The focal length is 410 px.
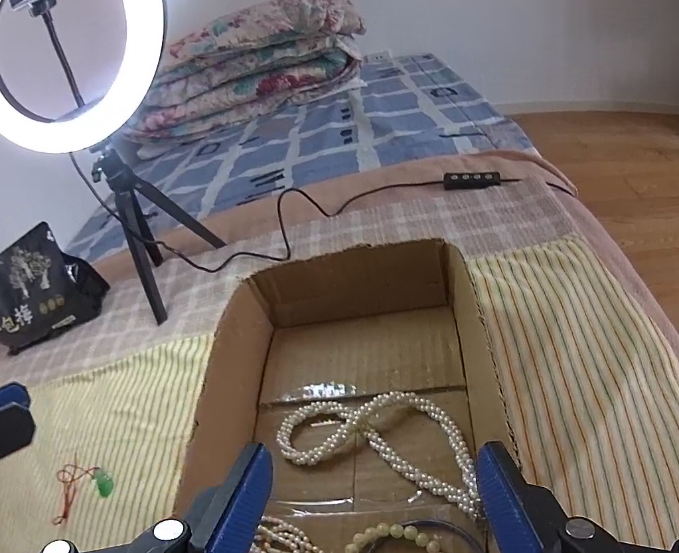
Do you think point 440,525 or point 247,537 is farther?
point 440,525

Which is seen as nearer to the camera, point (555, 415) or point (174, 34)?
point (555, 415)

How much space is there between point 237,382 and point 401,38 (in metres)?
1.466

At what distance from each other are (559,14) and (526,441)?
5.444 feet

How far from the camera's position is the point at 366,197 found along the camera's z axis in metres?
0.499

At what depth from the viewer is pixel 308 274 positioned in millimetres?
316

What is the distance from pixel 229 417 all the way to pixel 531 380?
0.205m

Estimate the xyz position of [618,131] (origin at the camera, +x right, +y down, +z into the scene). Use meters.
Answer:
(1.033, -0.607, 1.229)

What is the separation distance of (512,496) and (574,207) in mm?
412

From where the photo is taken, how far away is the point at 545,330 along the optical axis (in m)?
0.272

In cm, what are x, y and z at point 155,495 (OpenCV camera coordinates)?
(-14.5, 15.8, 25.6)

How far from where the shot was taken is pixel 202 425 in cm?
22.8

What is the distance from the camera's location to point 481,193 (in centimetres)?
43.8

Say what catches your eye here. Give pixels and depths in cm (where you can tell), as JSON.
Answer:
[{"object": "black bag", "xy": [31, 294], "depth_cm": 45.9}, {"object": "shallow cardboard box", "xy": [224, 380], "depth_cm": 26.3}, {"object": "long pearl necklace", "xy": [383, 433]}, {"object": "tripod", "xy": [128, 203], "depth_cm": 40.9}, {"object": "small pearl bracelet", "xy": [293, 550]}]

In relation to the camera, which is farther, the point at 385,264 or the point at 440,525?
the point at 385,264

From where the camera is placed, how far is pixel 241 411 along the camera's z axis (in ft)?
0.886

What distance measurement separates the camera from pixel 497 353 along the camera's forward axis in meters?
0.272

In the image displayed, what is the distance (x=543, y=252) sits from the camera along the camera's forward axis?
33.1 cm
